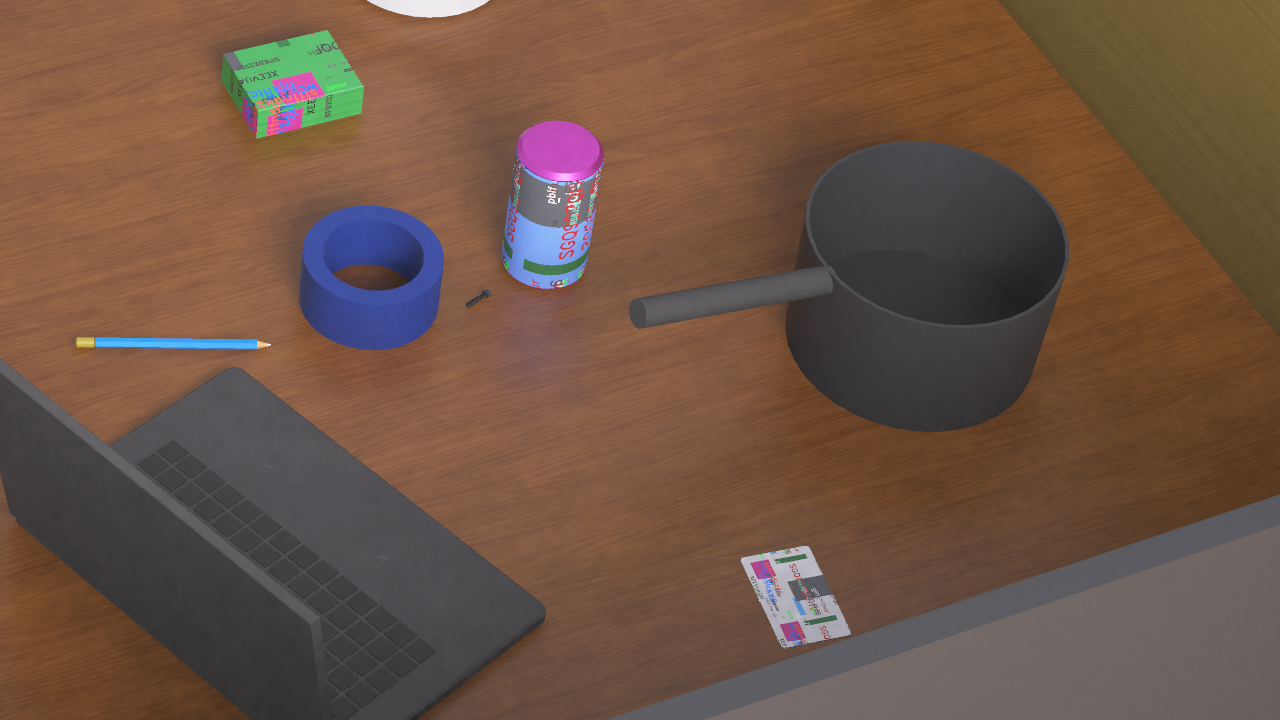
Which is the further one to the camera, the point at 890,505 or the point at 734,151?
the point at 734,151

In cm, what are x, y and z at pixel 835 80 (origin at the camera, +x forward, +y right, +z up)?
(295.9, 16.1, 23.1)

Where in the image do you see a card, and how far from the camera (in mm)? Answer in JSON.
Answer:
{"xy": [795, 597], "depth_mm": 2560}

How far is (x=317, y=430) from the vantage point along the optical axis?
2.598 m

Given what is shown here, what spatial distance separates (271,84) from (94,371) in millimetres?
318

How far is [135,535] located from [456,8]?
2.419 feet

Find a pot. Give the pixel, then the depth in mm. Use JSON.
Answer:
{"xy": [915, 264], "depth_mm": 2812}

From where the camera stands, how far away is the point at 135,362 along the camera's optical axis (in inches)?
103.86

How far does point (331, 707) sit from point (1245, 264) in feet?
3.003

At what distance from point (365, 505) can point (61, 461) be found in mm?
267

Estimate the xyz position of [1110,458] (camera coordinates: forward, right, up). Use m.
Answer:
(2.698, 0.354, -0.074)

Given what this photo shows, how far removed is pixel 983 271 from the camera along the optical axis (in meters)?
2.807

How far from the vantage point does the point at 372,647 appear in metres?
2.463

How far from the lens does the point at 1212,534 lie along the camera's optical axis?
6.841 feet

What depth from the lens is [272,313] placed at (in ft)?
8.828

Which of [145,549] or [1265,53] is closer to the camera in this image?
[145,549]

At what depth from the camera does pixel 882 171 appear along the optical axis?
275.6 cm

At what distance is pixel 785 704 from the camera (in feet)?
6.466
